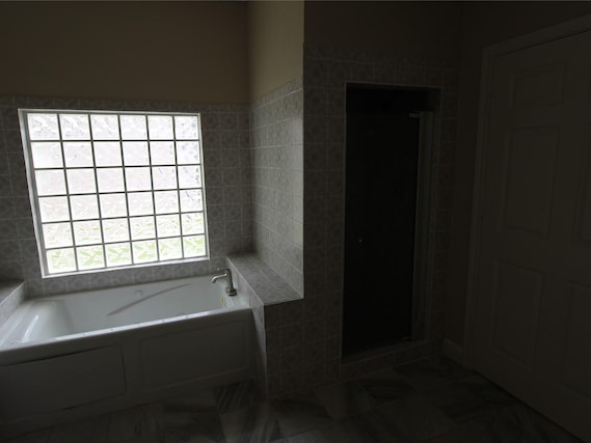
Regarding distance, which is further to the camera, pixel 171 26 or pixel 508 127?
pixel 171 26

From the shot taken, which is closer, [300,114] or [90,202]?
[300,114]

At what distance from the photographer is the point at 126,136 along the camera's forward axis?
2.77m

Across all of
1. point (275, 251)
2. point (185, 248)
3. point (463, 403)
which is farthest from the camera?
point (185, 248)

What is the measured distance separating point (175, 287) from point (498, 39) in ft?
9.37

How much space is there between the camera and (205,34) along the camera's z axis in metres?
2.76

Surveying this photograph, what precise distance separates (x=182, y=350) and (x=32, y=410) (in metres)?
0.85

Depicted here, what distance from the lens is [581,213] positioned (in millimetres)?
1770

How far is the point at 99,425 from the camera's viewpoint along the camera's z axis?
198 cm

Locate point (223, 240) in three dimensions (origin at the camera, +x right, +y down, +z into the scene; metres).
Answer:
(-0.65, 0.17, 3.11)

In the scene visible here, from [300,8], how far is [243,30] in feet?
3.63

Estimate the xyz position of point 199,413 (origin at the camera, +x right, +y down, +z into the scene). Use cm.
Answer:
(-58, 116, 209)

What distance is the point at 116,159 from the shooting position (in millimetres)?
2757

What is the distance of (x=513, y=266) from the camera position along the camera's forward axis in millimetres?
2134

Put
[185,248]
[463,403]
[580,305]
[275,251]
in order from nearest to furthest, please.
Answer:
[580,305] → [463,403] → [275,251] → [185,248]

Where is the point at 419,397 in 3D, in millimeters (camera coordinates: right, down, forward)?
(764, 1096, 2203)

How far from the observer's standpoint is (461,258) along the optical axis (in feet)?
8.06

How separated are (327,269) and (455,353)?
1210 millimetres

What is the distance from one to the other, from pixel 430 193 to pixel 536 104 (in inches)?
30.5

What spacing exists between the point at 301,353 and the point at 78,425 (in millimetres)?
1365

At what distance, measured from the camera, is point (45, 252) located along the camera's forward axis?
8.72 feet

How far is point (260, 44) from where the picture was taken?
258 cm

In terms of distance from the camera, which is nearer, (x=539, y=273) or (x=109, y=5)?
(x=539, y=273)
